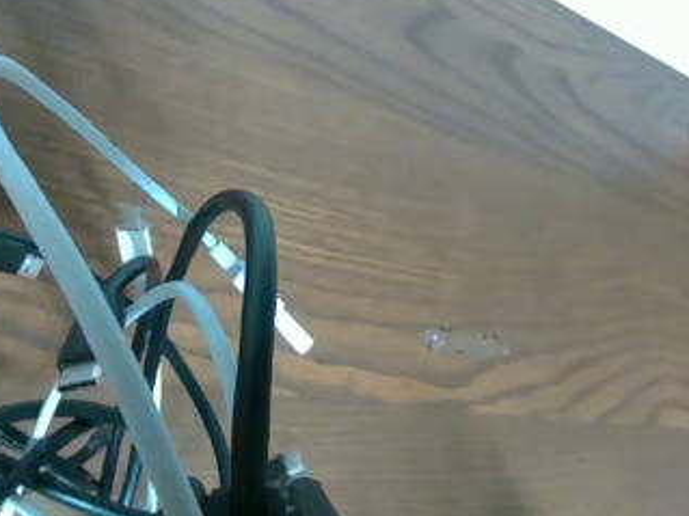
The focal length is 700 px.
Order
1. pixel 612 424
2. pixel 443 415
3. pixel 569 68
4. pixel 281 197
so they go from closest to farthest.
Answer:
1. pixel 281 197
2. pixel 443 415
3. pixel 612 424
4. pixel 569 68

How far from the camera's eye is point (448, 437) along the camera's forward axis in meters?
0.46

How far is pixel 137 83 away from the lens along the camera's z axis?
1.172 ft

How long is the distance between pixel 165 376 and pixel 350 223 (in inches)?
6.16

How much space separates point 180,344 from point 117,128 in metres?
0.11

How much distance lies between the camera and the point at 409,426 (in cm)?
44.0

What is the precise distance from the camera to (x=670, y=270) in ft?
2.20

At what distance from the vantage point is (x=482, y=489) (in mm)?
472

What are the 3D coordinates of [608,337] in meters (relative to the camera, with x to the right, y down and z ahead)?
(0.207, 0.064, 0.591)

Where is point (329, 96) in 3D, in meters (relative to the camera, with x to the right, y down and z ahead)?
(-0.011, -0.101, 0.441)

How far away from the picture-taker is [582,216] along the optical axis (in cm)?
59.6

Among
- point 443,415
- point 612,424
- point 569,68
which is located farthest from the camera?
point 569,68

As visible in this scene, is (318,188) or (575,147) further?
(575,147)

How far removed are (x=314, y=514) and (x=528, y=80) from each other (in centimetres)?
54.6

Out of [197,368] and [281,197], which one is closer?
[197,368]

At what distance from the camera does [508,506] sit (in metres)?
0.48

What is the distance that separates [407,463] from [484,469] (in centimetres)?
7.0

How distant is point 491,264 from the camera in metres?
0.51

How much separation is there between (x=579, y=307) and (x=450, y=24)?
23.8cm

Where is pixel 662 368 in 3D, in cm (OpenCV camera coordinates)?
(26.7, 9.4, 63.4)

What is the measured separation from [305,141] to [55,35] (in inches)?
6.10

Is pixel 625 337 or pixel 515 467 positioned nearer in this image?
pixel 515 467

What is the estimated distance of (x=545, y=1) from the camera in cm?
61.2
